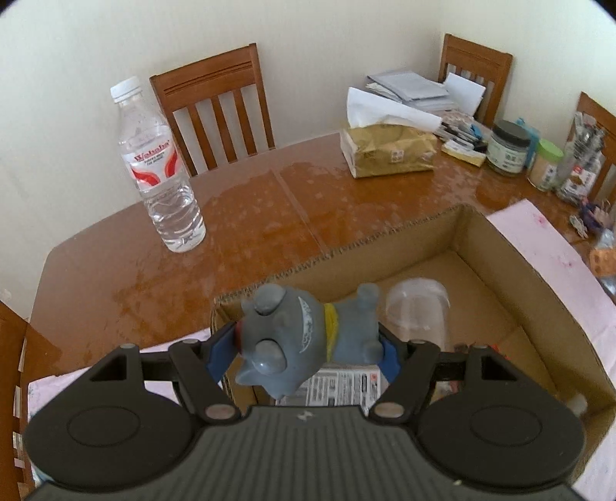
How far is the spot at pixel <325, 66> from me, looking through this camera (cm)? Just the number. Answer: 96.5
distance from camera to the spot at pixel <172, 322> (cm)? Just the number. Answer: 28.2
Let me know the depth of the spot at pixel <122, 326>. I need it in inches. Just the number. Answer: 11.1
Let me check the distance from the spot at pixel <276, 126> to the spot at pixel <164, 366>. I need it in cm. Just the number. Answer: 115.0
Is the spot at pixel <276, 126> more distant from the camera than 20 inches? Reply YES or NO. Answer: YES.
